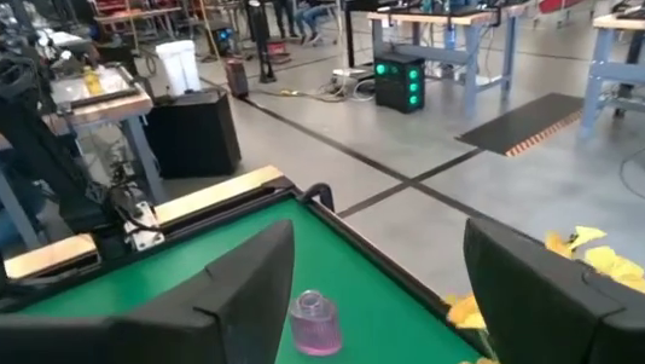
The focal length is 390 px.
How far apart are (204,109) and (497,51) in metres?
3.083

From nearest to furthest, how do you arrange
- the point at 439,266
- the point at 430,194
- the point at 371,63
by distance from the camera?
the point at 439,266, the point at 430,194, the point at 371,63

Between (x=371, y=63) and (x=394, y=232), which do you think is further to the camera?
(x=371, y=63)

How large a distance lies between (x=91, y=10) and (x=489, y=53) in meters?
4.401

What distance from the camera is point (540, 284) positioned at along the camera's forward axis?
71 millimetres

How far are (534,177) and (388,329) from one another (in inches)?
88.11

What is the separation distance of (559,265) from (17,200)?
7.142 feet

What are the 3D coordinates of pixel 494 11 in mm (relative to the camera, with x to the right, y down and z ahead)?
(1317, -1300, 2897)

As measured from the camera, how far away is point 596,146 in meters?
2.632

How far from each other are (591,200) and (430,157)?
100.5cm

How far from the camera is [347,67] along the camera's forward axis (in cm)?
447.8

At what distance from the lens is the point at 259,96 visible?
178.94 inches

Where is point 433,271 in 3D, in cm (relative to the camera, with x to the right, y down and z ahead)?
(51.0, 41.0, 179.0)

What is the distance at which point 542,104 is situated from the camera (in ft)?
11.101

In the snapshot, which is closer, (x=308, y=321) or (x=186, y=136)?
(x=308, y=321)

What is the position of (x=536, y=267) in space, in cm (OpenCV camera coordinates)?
(4.1, 1.6, 7.3)

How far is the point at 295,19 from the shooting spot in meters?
5.238

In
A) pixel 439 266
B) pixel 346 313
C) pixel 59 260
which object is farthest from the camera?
pixel 439 266

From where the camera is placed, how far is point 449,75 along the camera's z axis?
3.671 m

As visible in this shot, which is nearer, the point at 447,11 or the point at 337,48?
the point at 447,11

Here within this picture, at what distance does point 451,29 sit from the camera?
3108 mm

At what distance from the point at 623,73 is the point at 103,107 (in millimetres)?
3014

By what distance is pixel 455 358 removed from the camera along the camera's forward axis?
499mm
